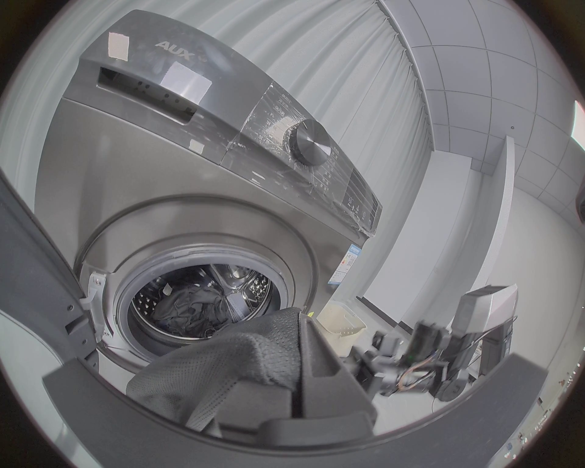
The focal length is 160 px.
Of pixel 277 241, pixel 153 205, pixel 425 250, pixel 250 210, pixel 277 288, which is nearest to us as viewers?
pixel 153 205

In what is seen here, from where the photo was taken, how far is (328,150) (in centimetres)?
19.8

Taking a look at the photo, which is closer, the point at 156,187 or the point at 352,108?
the point at 156,187

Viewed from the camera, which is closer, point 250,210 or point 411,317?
point 250,210

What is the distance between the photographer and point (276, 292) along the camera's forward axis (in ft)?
1.065

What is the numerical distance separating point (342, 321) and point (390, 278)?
155.6 cm

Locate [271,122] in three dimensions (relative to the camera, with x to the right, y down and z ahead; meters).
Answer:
(-0.023, -0.125, 0.155)

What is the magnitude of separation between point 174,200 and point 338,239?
0.933ft

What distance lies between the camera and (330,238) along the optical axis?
0.989ft

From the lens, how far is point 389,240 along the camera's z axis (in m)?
1.942

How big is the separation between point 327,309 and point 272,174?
0.973 metres

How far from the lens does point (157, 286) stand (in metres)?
0.404

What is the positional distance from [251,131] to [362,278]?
2.159 m

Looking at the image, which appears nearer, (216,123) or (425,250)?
(216,123)

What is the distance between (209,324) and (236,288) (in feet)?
0.815

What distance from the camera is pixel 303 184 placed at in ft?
0.699

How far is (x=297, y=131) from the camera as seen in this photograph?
16.6 cm

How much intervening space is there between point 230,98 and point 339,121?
956mm

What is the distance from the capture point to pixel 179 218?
15.8 cm

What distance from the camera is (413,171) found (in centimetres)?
164.3

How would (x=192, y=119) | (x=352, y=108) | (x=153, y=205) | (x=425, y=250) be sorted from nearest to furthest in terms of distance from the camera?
(x=192, y=119) < (x=153, y=205) < (x=352, y=108) < (x=425, y=250)

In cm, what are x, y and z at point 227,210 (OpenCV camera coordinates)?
(-8.0, -2.8, 18.6)

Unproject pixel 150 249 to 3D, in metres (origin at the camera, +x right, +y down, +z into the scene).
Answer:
(-0.170, 0.020, 0.151)
